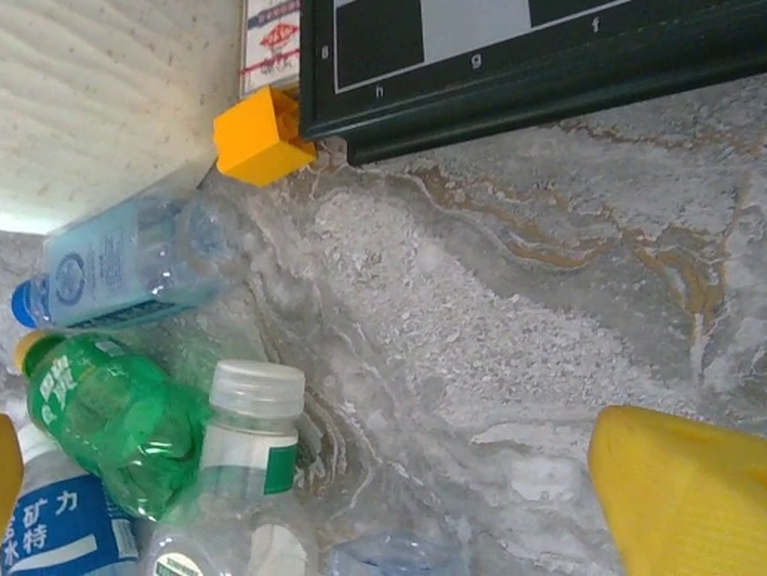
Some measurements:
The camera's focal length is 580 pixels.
Prompt: Sliding a ruler held flat across the picture from its bottom edge upward, which of the green bottle at (113, 413) or the pale blue bottle at (128, 257) does the ruler reach first?
a. the green bottle
b. the pale blue bottle
Response: a

Prompt: Looking at a transparency of this image from the side where it reads correctly, is the yellow cube at (263, 135) to the right or left?
a. left
b. right
Response: a

Prompt: Should the gripper head left in the camera's view if it wants to get sideways closer to the pale blue bottle at (128, 257)?
a. yes
b. no
Response: a

